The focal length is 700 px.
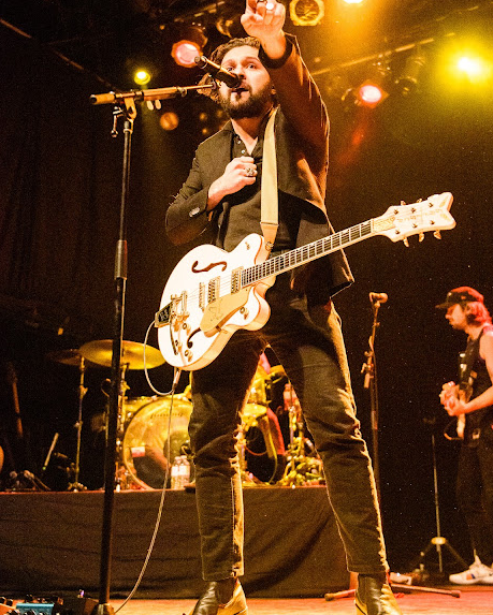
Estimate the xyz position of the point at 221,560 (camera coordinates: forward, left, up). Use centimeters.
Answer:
(276, 10, -101)

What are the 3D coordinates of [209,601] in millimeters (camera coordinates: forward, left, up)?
(2707, 142, -1149)

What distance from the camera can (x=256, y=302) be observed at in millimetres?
2617

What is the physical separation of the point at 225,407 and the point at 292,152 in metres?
1.06

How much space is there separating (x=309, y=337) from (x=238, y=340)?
305 millimetres

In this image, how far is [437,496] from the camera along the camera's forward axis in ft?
23.0

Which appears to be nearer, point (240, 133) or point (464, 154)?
point (240, 133)

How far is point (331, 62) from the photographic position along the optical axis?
24.9 feet

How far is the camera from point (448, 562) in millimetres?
7003

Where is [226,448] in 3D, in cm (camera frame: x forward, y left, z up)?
(280, 8, -57)

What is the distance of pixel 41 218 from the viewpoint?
23.9 feet

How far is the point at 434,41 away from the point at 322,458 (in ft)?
19.2

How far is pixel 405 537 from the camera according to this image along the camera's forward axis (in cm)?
724

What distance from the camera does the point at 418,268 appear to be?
307 inches

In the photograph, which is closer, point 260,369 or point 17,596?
point 17,596

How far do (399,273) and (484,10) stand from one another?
9.24 ft

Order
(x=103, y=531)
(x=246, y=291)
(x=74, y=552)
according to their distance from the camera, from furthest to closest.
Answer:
1. (x=74, y=552)
2. (x=246, y=291)
3. (x=103, y=531)

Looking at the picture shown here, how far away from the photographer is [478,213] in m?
7.60

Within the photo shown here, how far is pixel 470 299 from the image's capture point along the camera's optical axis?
6.18m

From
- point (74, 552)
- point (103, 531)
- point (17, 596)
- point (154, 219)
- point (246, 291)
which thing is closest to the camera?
point (103, 531)

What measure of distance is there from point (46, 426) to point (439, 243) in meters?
4.78

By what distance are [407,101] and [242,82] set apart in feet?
18.7
